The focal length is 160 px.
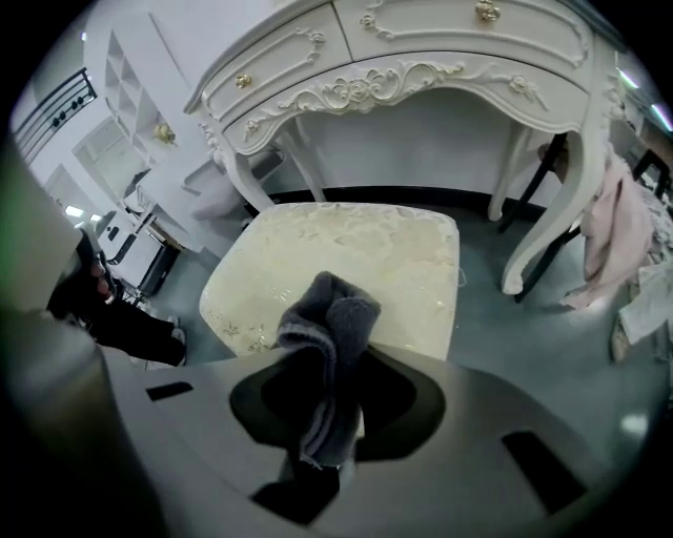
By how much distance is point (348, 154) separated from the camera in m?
0.690

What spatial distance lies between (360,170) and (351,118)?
26.0 centimetres

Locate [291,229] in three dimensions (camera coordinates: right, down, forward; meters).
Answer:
(-0.069, -0.050, 0.216)

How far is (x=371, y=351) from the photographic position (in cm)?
8.9

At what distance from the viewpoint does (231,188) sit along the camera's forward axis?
52.8 cm

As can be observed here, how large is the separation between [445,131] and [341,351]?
2.559ft

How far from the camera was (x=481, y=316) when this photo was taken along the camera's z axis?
429mm

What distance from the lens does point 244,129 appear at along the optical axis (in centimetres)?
27.4

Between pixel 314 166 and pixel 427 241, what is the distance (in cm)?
86.9

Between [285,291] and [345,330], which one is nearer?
[345,330]

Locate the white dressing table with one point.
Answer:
[421, 64]

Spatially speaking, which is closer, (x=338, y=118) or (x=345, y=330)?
(x=345, y=330)

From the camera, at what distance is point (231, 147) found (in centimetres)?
35.8

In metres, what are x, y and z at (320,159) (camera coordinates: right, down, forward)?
(-0.108, -0.566, 0.757)

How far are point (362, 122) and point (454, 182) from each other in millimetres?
492

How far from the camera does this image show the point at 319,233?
0.196m

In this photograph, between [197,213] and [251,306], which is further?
[197,213]

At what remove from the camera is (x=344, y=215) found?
20.1 centimetres
